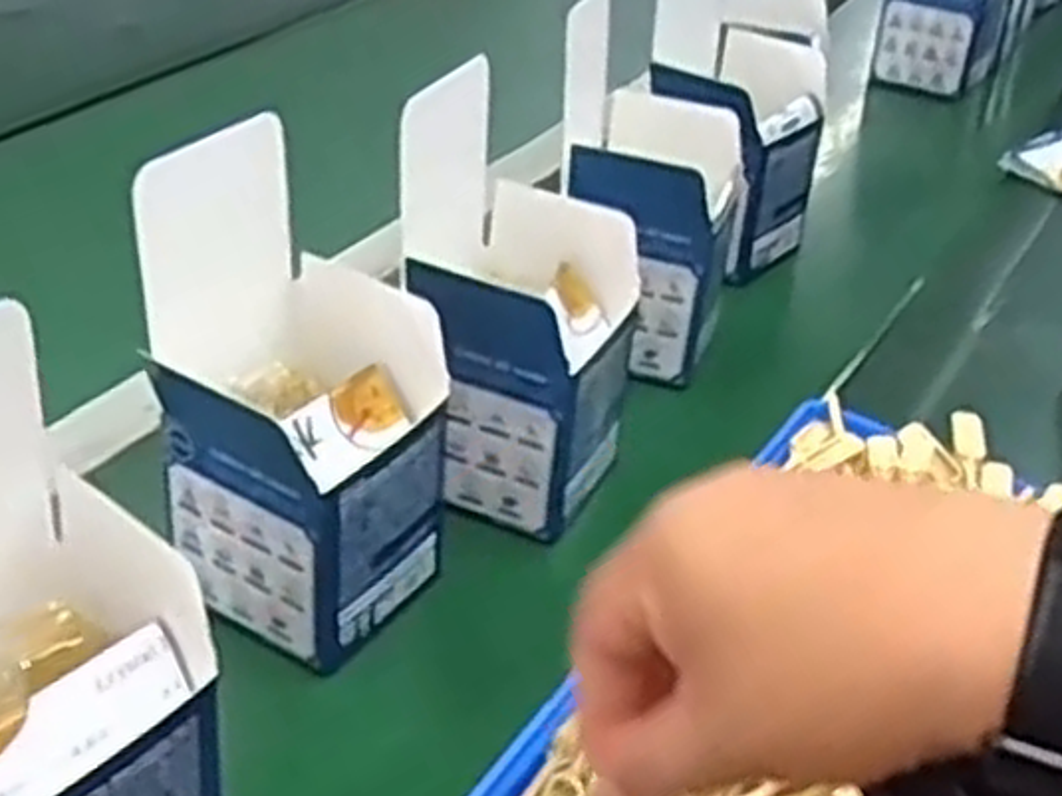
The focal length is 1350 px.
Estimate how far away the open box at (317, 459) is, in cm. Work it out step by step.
Endpoints: (264, 113), (338, 668)
True size ≈ 21.4 cm
Apparent size = √((338 − 264)² + (668 − 113)²) = 560 px
Distance from the camera = focal length × true size / apparent size = 1350 × 21.4 / 560 = 51.6 cm
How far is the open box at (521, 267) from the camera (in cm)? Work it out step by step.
Endpoints: (484, 54), (533, 537)
True size ≈ 21.3 cm
Apparent size = √((533 − 484)² + (537 − 54)²) = 485 px
Distance from the camera = focal length × true size / apparent size = 1350 × 21.3 / 485 = 59.3 cm
